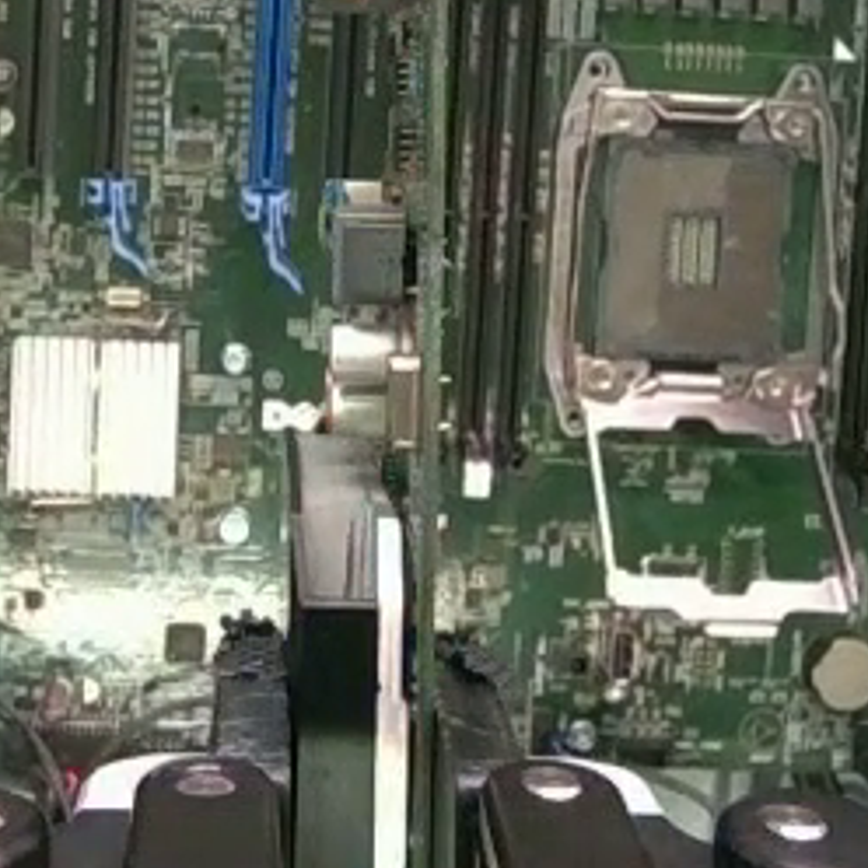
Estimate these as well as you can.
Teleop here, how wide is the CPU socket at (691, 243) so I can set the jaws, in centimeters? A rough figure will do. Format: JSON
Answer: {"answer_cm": 8}
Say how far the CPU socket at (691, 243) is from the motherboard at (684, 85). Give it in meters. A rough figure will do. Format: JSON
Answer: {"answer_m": 0.04}
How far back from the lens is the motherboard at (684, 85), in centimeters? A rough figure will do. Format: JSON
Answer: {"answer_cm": 37}
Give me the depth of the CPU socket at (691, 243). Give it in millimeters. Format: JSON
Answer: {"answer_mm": 370}
